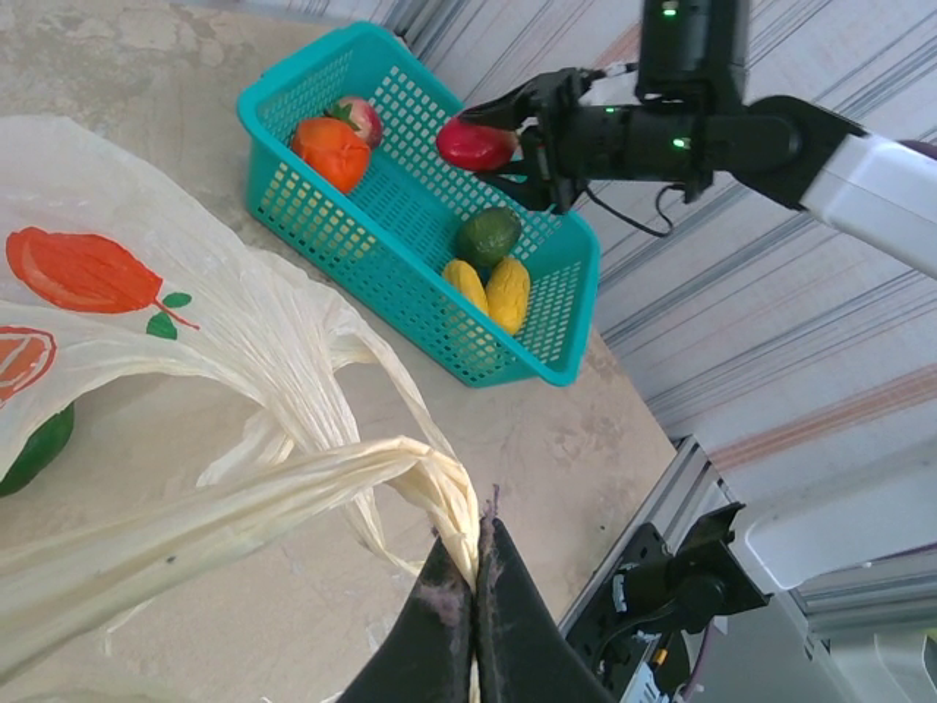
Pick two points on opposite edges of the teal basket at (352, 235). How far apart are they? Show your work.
Real size ≈ 35.8 cm
Edge pixels: (267, 71), (578, 372)
Size in pixels = √((578 − 267)² + (372 − 71)²) = 433 px
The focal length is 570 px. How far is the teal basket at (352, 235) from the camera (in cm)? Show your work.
Distance from the camera = focal length × real size ÷ size in pixels = 570 × 35.8 ÷ 433 = 47.1 cm
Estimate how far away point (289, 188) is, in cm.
43.4
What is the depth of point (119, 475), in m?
0.345
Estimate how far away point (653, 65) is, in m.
0.389
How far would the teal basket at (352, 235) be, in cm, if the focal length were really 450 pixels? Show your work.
Distance from the camera = focal length × real size ÷ size in pixels = 450 × 35.8 ÷ 433 = 37.2 cm
